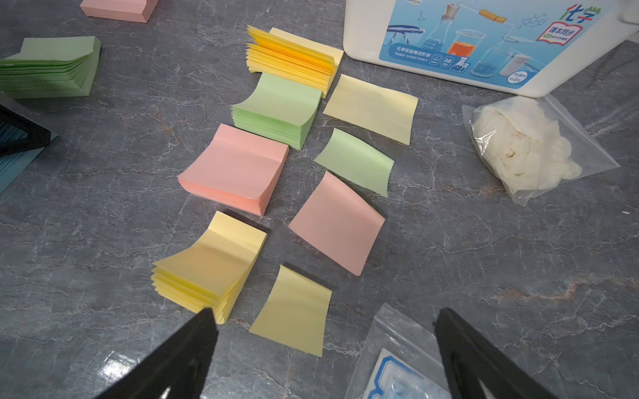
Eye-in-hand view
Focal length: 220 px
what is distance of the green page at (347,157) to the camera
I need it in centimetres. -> 25.0 cm
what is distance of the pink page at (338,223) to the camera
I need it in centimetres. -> 22.1 cm
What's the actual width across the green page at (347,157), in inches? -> 1.7 in
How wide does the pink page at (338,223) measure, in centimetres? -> 7.7 cm
